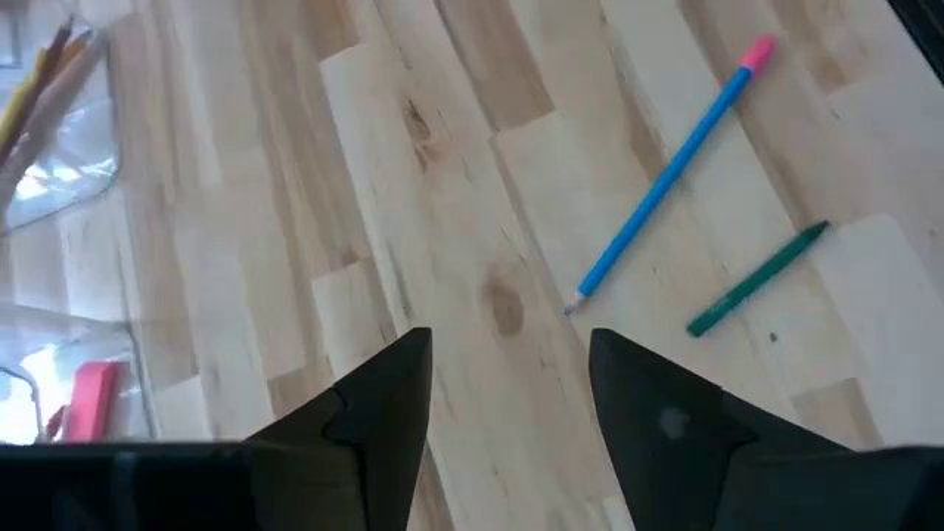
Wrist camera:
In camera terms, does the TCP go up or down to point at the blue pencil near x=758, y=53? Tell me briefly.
Up, in the image.
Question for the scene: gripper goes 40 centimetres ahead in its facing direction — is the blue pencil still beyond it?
no
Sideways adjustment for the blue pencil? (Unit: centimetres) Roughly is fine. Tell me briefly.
14 centimetres right, more or less.
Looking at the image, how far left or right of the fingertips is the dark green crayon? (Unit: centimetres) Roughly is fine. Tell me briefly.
Approximately 14 centimetres right.
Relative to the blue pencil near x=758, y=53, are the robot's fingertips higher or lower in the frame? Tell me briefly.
The robot's fingertips are lower in the frame.
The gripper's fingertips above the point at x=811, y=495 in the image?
Yes.
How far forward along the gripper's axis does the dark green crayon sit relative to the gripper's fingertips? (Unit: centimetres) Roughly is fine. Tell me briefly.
Around 13 centimetres to go.
